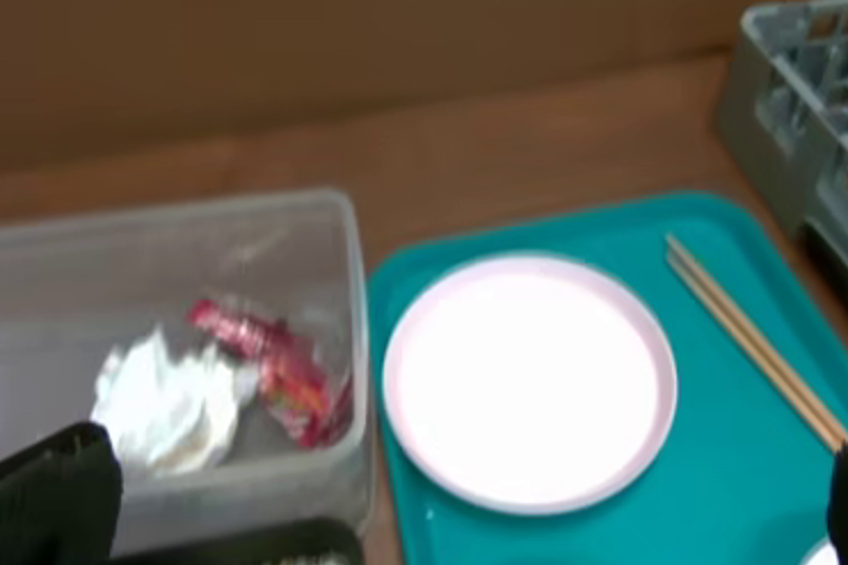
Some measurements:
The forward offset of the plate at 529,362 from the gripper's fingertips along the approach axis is 12.9 inches.
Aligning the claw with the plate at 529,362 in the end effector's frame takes 1.3 inches right and 9.6 inches down.
